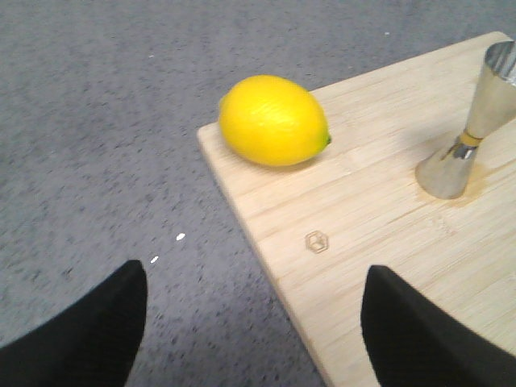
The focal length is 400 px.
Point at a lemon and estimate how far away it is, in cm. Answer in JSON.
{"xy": [272, 122], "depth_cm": 28.1}
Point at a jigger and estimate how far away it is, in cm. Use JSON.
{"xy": [443, 173], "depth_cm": 30.7}
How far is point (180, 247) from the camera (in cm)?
29.6
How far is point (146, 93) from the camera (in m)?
0.391
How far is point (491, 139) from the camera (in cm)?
35.7
